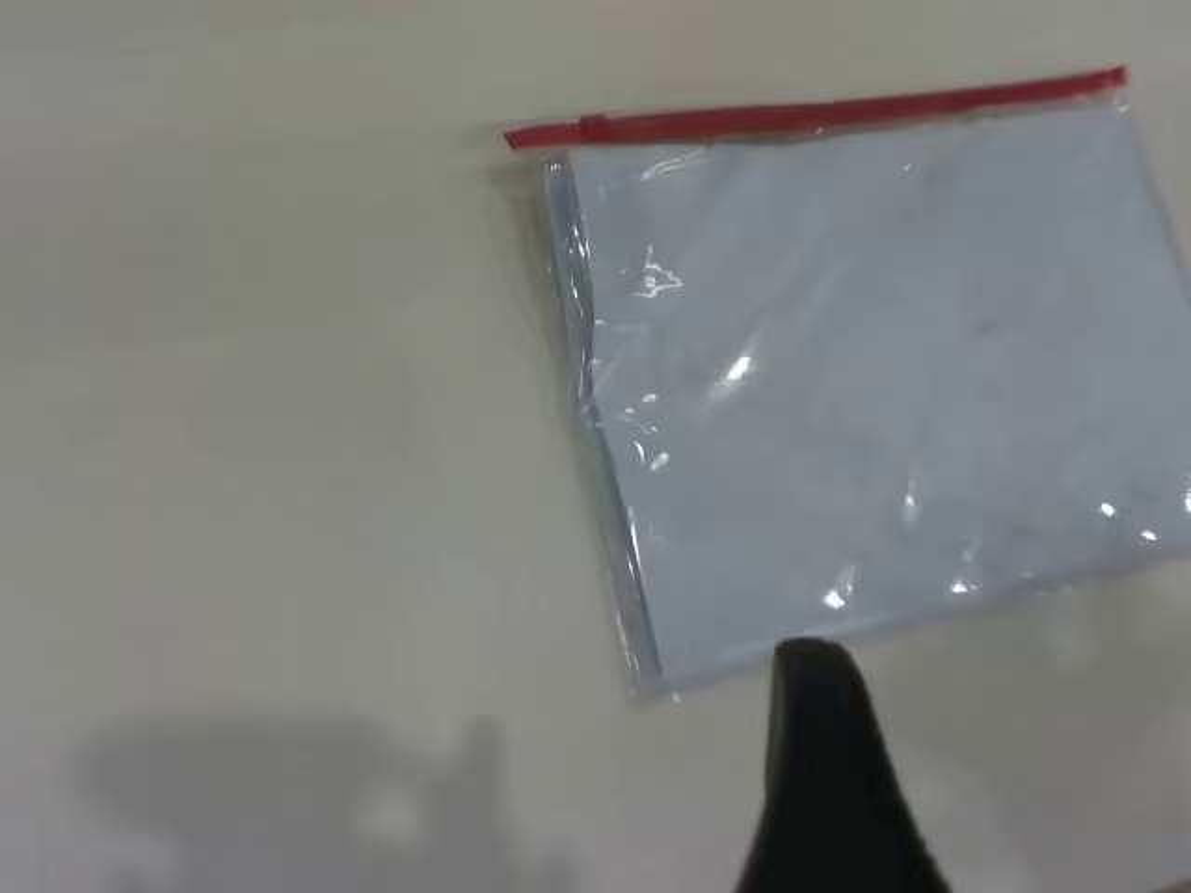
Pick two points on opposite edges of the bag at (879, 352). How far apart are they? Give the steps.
Actual size ~ 21.8 cm
Edges: (823, 103), (938, 611)
Size in the image = sqrt((938 - 823)**2 + (611 - 103)**2) = 521 px
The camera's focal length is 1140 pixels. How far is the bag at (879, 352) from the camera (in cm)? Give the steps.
Distance from the camera = focal length * actual size / size in the image = 1140 * 21.8 / 521 = 47.7 cm
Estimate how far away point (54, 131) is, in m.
0.412
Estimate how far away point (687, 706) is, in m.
0.418
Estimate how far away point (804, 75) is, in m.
0.493
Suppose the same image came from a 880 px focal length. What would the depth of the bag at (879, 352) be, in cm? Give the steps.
Distance from the camera = focal length * actual size / size in the image = 880 * 21.8 / 521 = 36.8 cm
